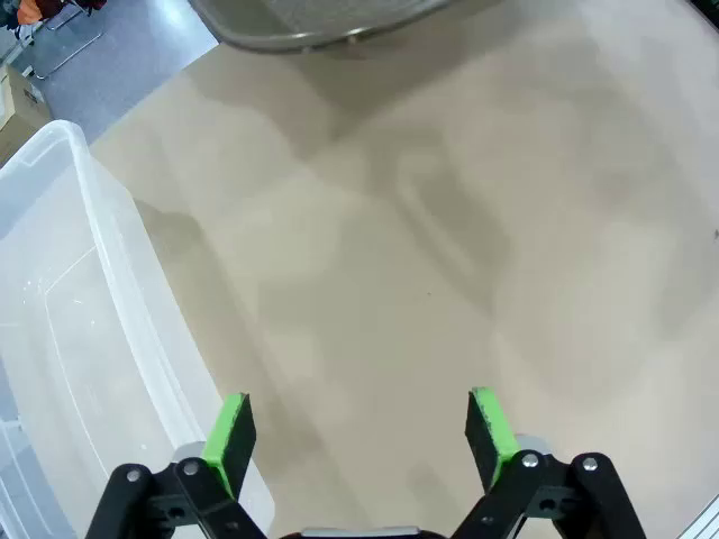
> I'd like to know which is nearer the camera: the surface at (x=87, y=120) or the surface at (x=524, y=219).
In this photo, of the surface at (x=87, y=120) and the surface at (x=524, y=219), the one closer to the camera is the surface at (x=524, y=219).
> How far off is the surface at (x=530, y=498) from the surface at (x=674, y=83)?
A straight line from the surface at (x=674, y=83) to the surface at (x=530, y=498) would be 39.3cm long.
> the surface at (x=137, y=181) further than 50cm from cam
no
